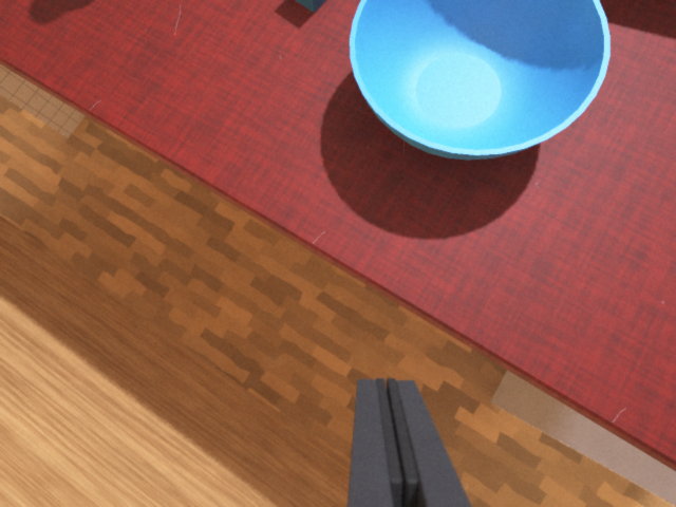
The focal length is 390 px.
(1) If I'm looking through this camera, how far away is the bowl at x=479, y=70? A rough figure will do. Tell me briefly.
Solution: About 27 cm.
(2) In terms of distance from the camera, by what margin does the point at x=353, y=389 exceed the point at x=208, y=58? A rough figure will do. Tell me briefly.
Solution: Roughly 76 cm farther from the camera.
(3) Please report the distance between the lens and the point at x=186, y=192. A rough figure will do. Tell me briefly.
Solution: I'd say 123 cm.
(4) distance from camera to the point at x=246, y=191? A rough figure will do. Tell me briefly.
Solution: About 27 cm from the camera.
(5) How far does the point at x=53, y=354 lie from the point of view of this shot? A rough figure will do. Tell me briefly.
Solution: Around 65 cm.
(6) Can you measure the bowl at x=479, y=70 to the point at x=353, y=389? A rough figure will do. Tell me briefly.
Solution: Around 93 cm.
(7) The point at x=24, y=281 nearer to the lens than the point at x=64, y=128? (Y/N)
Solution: Y
